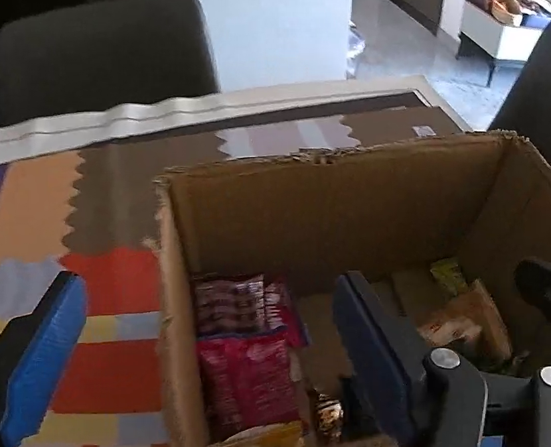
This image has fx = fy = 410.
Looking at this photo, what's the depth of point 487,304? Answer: 25.8cm.
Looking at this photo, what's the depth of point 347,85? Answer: 55.2cm.
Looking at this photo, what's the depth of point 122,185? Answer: 40.6cm.
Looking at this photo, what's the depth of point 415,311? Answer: 30.1cm.
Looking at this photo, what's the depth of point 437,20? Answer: 238.4cm.
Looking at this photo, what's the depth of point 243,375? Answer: 22.4cm.
